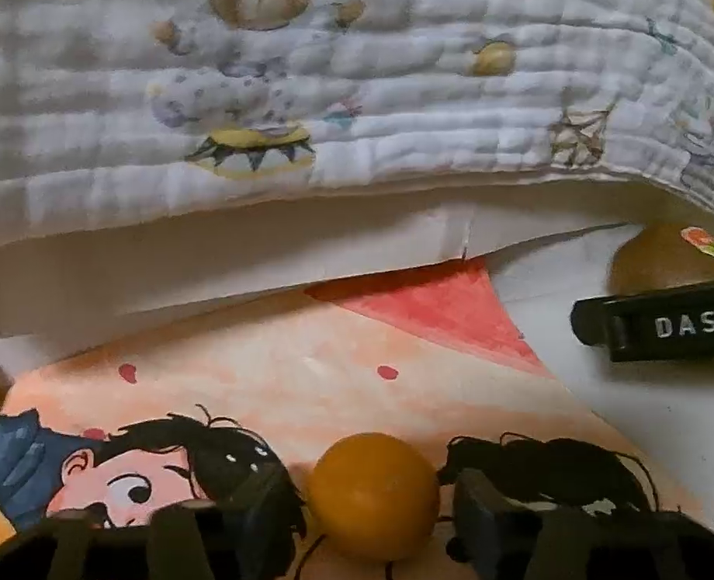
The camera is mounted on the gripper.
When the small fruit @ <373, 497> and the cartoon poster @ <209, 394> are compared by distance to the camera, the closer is the small fruit.
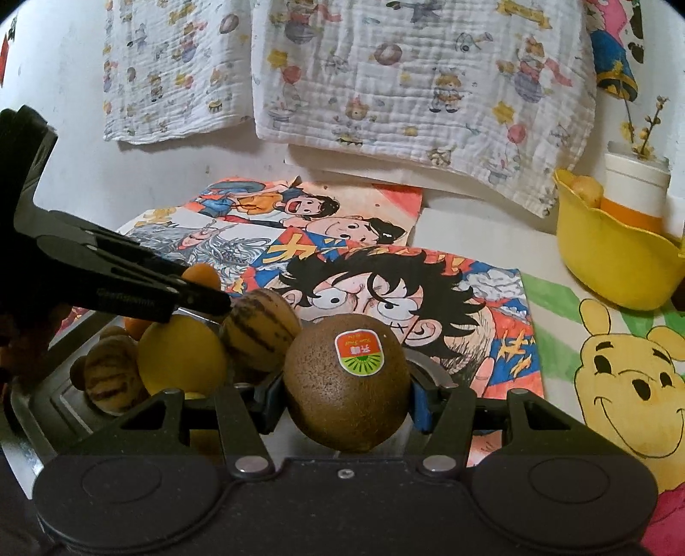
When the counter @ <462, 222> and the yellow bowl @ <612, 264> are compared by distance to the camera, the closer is the yellow bowl.
